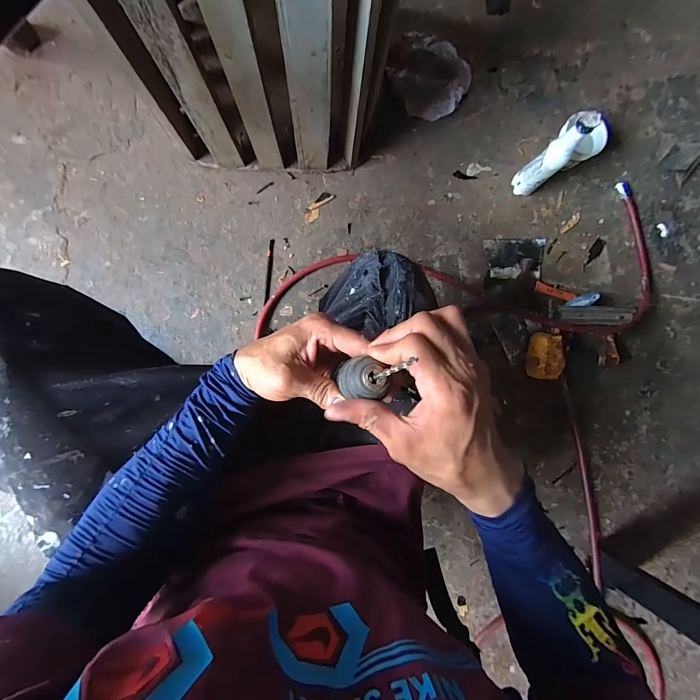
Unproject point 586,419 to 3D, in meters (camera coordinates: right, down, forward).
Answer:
(0.532, 0.155, 0.750)

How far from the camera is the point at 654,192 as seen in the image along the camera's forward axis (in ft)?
2.61

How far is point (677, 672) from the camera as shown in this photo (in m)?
0.75

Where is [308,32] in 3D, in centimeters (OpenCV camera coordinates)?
(-5.1, -38.8, 40.2)

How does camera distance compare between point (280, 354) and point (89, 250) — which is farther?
point (89, 250)

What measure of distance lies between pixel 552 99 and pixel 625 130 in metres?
0.19

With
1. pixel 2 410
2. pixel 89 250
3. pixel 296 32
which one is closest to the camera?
pixel 2 410

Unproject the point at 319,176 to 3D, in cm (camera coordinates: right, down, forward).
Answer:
(-6.7, -38.4, 73.2)

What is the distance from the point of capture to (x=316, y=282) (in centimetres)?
72.4

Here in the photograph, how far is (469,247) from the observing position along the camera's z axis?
2.461 feet

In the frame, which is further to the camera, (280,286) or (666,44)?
(666,44)

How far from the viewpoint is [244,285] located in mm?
713

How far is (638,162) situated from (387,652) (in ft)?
3.57

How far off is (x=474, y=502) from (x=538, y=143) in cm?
86.1

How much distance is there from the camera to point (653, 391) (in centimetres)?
76.3

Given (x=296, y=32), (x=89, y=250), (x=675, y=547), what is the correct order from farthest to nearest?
(x=675, y=547) → (x=89, y=250) → (x=296, y=32)

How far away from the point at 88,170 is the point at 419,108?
72.4 cm

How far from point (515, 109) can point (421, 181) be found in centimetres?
29.3

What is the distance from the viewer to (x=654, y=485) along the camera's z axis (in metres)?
0.77

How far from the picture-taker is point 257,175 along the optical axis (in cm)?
72.0

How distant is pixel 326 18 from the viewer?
15.23 inches

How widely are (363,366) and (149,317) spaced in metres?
0.63

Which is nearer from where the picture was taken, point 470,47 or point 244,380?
point 244,380
